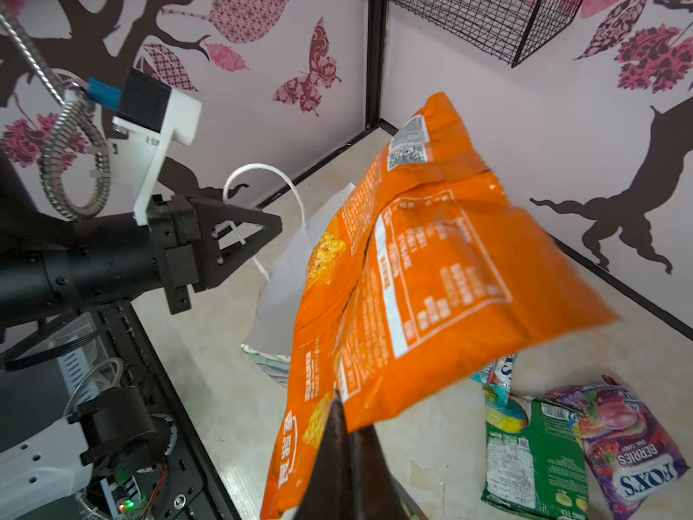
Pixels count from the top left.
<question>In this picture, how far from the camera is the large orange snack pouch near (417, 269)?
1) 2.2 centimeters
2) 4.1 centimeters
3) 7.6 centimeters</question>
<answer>3) 7.6 centimeters</answer>
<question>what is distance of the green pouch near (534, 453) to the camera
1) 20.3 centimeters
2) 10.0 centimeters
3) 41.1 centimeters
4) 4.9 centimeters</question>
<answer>3) 41.1 centimeters</answer>
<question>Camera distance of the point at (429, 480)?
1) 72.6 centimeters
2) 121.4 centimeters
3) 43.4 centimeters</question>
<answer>3) 43.4 centimeters</answer>
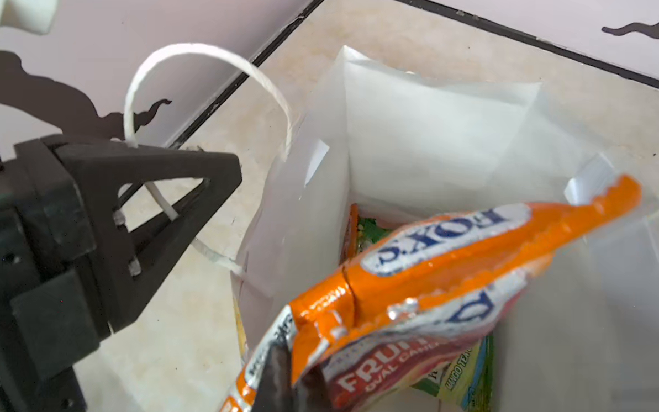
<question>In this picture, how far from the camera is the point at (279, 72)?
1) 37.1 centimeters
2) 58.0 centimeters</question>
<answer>2) 58.0 centimeters</answer>
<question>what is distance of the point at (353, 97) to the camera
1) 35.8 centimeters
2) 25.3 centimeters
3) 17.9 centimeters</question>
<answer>2) 25.3 centimeters</answer>
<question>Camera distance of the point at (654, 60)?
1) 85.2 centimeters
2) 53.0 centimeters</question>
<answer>2) 53.0 centimeters</answer>
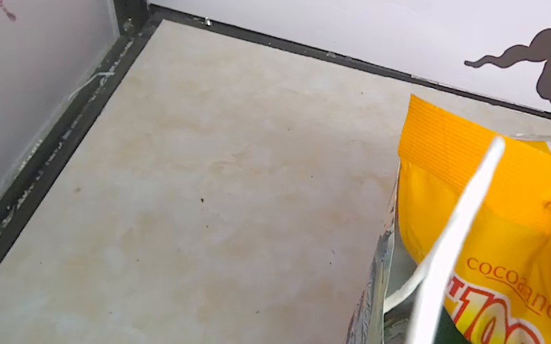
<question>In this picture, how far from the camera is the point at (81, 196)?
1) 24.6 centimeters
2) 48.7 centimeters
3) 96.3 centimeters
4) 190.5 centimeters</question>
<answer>2) 48.7 centimeters</answer>
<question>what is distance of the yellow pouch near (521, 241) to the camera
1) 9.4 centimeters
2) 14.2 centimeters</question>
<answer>2) 14.2 centimeters</answer>
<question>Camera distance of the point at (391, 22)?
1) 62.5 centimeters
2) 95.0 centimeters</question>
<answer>1) 62.5 centimeters</answer>
